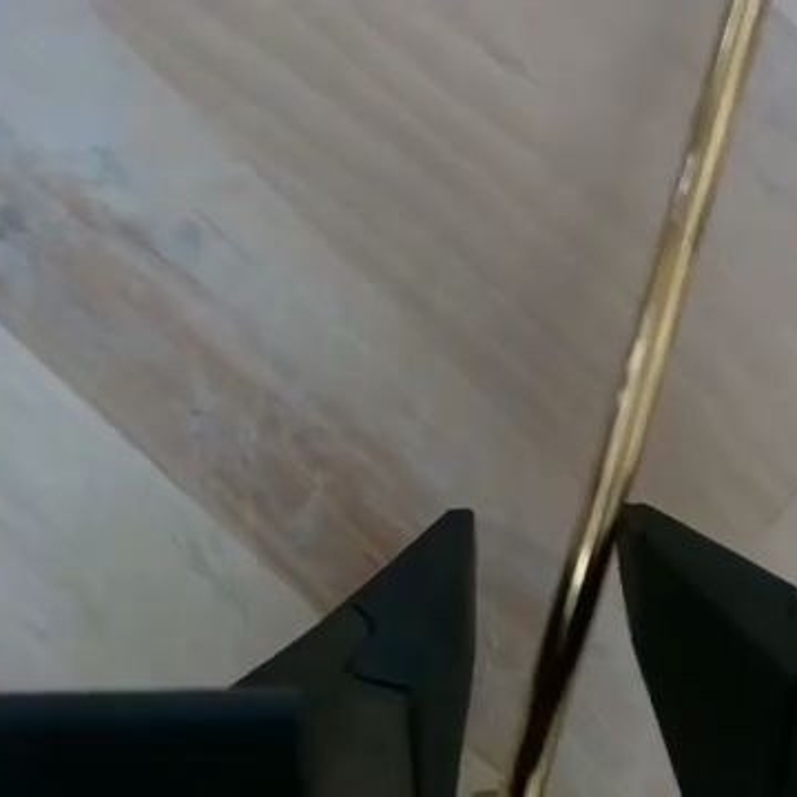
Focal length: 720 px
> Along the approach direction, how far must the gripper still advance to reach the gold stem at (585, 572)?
That'd be 15 mm.
